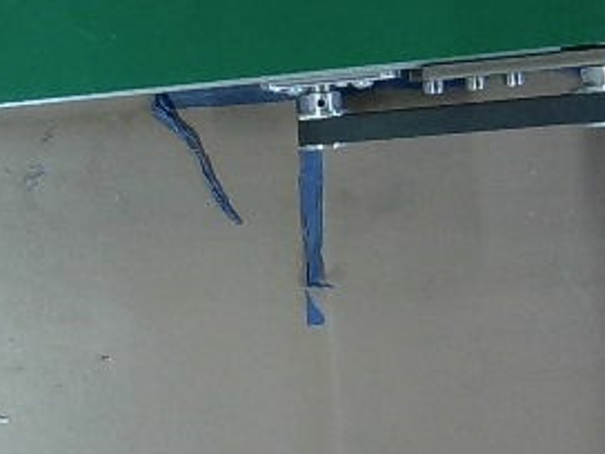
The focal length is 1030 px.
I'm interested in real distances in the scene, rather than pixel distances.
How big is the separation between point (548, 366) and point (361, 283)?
3.42 inches

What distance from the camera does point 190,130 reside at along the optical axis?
0.435 m

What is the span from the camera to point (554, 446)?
0.464 m

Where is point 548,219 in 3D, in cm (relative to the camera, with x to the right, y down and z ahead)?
(10.2, -0.4, 45.2)

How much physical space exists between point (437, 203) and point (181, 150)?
110 mm

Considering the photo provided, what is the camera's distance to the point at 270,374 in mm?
450

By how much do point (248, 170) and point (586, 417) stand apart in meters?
0.179

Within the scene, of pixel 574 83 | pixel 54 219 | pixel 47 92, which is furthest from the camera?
pixel 54 219

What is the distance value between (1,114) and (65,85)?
0.084 meters

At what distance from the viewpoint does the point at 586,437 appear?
1.523 feet

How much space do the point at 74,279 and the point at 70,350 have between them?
1.23 inches

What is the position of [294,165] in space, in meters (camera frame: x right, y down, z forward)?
(-0.003, -0.026, 0.440)

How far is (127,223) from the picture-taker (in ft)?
1.435

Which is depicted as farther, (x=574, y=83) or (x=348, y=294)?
(x=348, y=294)

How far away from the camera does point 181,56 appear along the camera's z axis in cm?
36.0

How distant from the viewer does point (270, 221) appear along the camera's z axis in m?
0.442

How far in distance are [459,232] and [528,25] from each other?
4.30 inches

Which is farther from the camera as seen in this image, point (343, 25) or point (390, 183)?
point (390, 183)

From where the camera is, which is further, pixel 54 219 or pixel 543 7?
pixel 54 219

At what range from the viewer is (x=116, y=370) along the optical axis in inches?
17.50

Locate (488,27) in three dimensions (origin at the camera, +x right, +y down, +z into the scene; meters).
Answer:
(0.064, -0.069, 0.367)

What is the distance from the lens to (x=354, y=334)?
0.451 m

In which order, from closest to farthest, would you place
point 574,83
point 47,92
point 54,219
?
point 47,92 → point 574,83 → point 54,219
